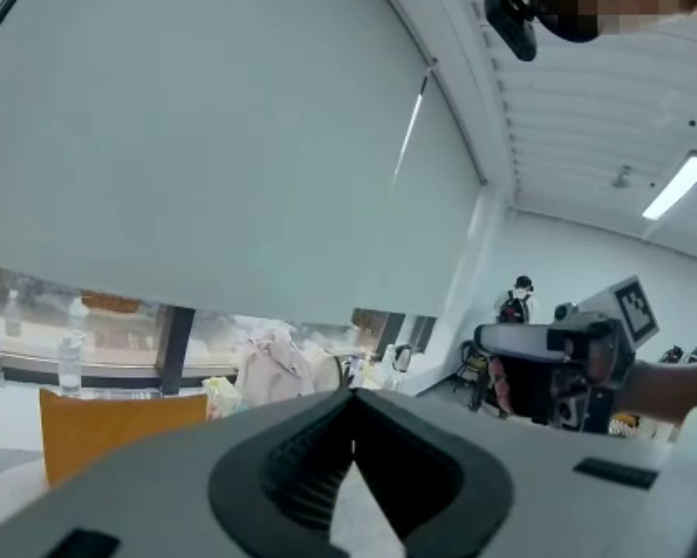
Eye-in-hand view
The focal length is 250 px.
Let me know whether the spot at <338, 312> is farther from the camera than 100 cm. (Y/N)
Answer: Y
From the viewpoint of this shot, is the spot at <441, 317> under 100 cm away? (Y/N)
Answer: N
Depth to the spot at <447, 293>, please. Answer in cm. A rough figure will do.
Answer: I'd say 266 cm.
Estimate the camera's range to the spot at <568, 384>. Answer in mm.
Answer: I'd say 179 mm.
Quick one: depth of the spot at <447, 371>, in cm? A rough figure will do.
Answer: Its depth is about 296 cm.
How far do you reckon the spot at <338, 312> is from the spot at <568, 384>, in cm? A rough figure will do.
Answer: Around 119 cm.
